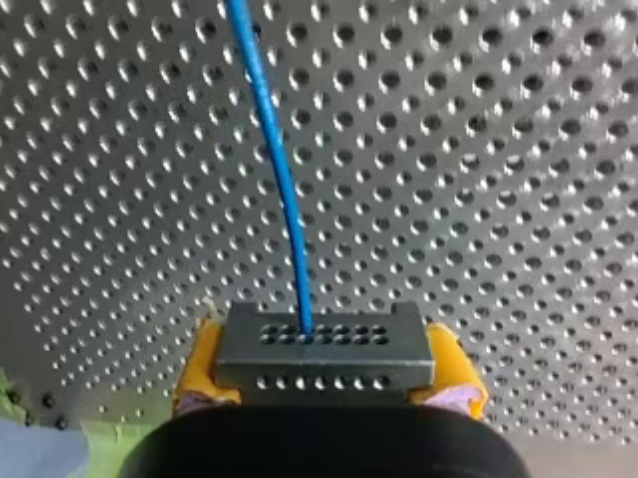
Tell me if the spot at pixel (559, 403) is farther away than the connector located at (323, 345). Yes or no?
yes
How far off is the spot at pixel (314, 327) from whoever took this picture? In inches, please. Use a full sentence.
The estimated depth of the spot at pixel (314, 327) from the camera is 4.8 inches.
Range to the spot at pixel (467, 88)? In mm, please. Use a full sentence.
The z-distance from the camera to the spot at pixel (467, 88) is 265 millimeters.
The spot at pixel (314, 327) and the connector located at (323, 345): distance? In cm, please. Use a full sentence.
The distance from the spot at pixel (314, 327) to the connector located at (323, 345) is 0.7 centimeters.
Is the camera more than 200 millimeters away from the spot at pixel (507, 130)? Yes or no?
yes
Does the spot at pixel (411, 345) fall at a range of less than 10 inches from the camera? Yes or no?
yes
